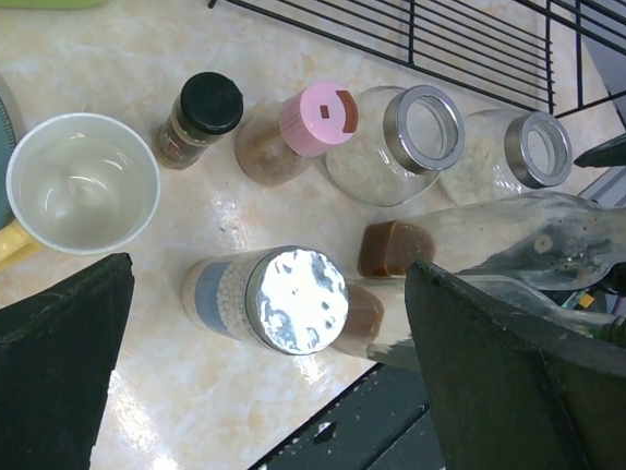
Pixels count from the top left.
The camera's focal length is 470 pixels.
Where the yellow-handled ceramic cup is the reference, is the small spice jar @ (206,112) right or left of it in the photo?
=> right
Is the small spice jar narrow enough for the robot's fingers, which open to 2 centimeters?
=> no
